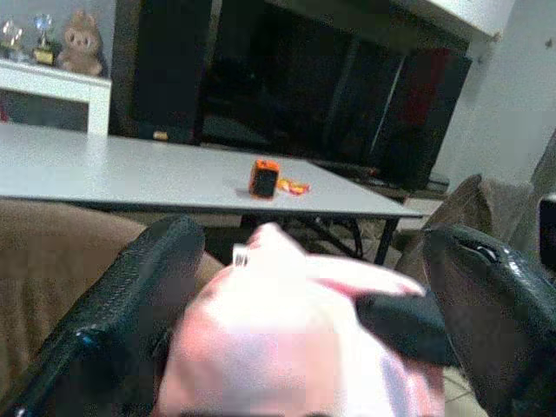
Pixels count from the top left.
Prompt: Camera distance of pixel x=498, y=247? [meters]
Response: 0.079

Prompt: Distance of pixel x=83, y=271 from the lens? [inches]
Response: 20.2

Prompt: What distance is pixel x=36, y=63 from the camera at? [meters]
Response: 1.164

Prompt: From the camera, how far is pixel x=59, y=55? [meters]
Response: 1.181

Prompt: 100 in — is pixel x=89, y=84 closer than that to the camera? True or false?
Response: true

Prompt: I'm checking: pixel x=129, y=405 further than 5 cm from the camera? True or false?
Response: true

